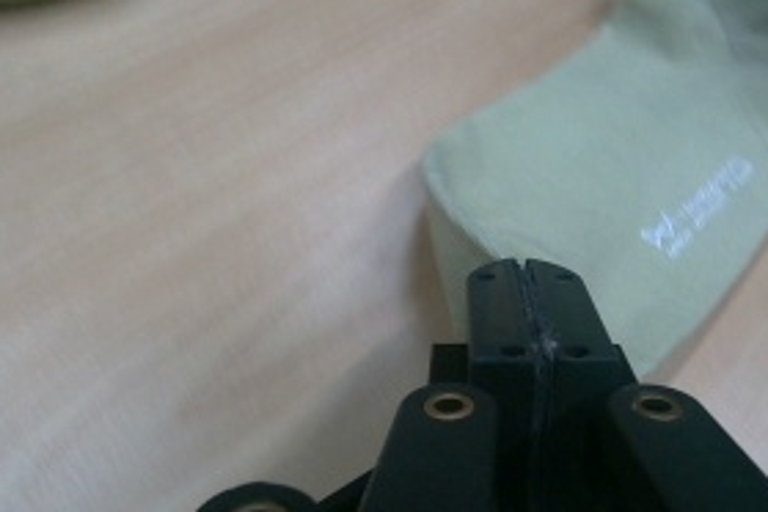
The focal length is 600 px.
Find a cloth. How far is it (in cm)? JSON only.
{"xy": [651, 169], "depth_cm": 16.3}
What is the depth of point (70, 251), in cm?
12.2
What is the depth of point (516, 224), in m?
0.141
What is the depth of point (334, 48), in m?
0.167
